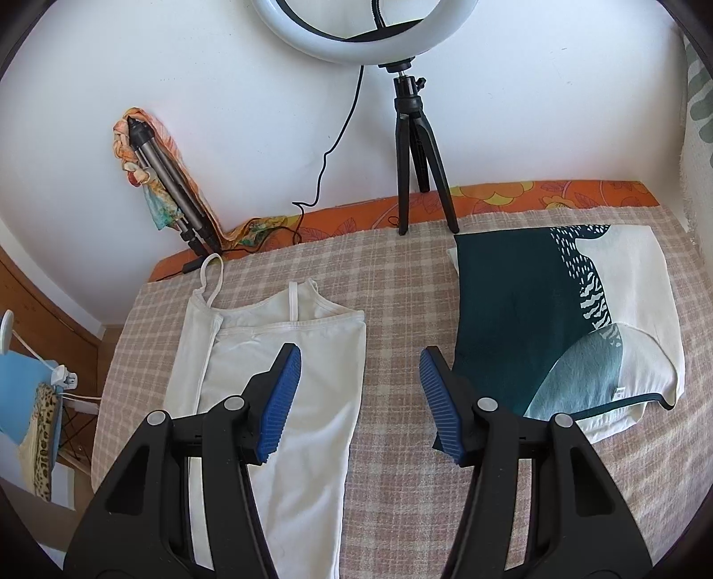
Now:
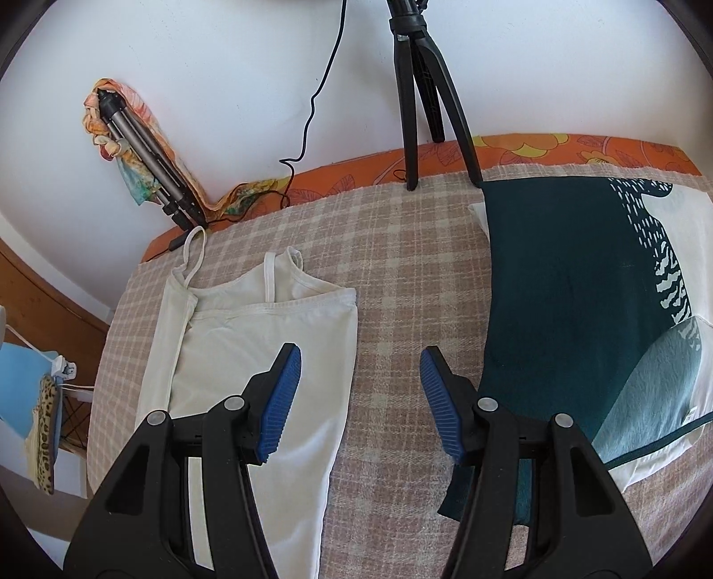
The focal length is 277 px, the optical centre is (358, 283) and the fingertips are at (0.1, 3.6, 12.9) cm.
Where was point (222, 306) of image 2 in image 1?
[247, 324]
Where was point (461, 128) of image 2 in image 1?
[443, 189]
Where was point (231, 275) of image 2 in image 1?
[253, 299]
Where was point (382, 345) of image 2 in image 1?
[384, 351]
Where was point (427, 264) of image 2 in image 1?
[415, 293]
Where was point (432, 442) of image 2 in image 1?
[423, 417]
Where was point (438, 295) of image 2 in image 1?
[423, 315]
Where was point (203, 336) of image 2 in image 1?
[231, 349]
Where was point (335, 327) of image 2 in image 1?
[350, 339]
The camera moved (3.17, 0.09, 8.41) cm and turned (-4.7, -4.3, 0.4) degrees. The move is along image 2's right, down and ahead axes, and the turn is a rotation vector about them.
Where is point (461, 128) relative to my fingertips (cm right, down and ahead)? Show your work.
Match in image 1: (443, 189)
Lens distortion: too large to triangulate
Depth by eye ≈ 21.4 cm
Right of the camera ≈ 9.6 cm
Down from the camera ≈ -14.3 cm
From the fingertips = (right, down, depth) − fingertips = (9.6, -14.3, 21.4) − (0.1, 3.6, 12.9) = (9.5, -17.9, 8.5) cm
Would closing now pinch that exact spot? no
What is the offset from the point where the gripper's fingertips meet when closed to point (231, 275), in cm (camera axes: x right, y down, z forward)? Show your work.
Match in image 1: (253, 299)
Lens distortion: too large to triangulate
Depth by eye ≈ 32.2 cm
Right of the camera ≈ -15.9 cm
Down from the camera ≈ -1.0 cm
From the fingertips = (right, down, depth) − fingertips = (-15.9, -1.0, 32.2) − (0.1, 3.6, 12.9) = (-16.0, -4.6, 19.3) cm
Would closing now pinch that exact spot? no
